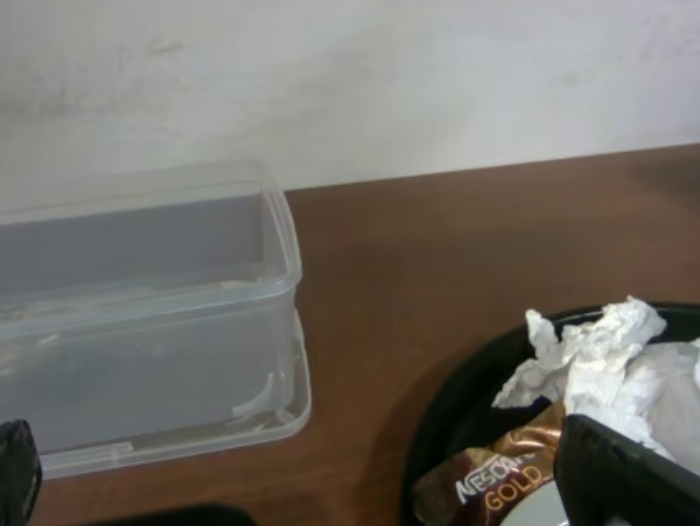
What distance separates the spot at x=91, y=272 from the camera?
Along the camera's viewing axis, the spot at x=91, y=272 is 43.5 cm out.
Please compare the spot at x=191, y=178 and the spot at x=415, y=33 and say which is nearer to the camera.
In the depth comparison of the spot at x=191, y=178 and the spot at x=415, y=33, the closer one is the spot at x=191, y=178.
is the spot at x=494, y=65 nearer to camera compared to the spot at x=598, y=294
No.
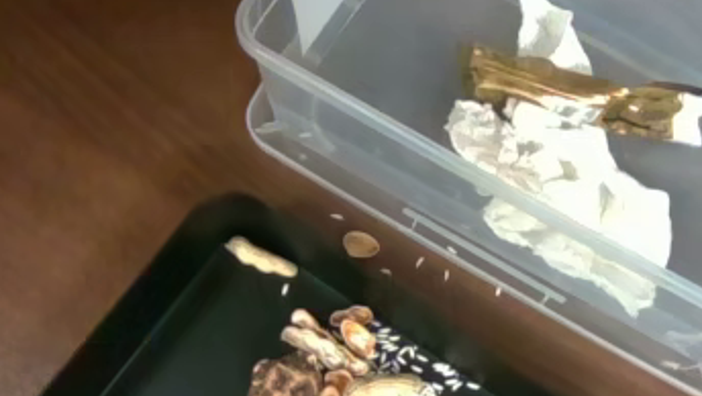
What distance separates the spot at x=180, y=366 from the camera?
Along the camera's viewing axis, the spot at x=180, y=366 is 34.3 cm out.
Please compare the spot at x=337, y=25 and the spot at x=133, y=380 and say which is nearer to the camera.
In the depth comparison of the spot at x=337, y=25 and the spot at x=133, y=380, the closer one is the spot at x=133, y=380.
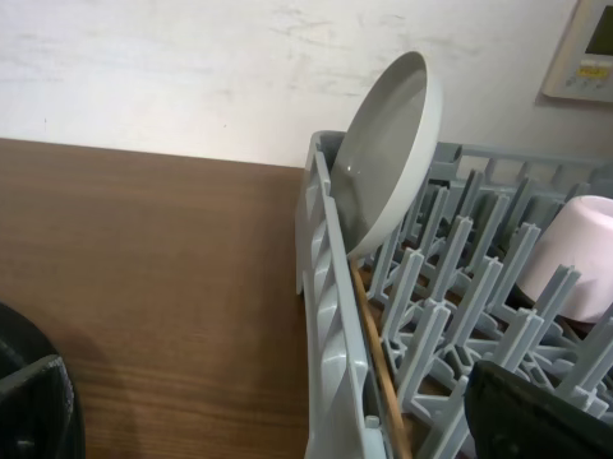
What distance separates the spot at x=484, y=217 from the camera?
Along the camera's viewing axis, the spot at x=484, y=217 is 45.7 cm out.
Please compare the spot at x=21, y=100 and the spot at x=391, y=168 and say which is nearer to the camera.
In the depth comparison of the spot at x=21, y=100 and the spot at x=391, y=168, the closer one is the spot at x=391, y=168.
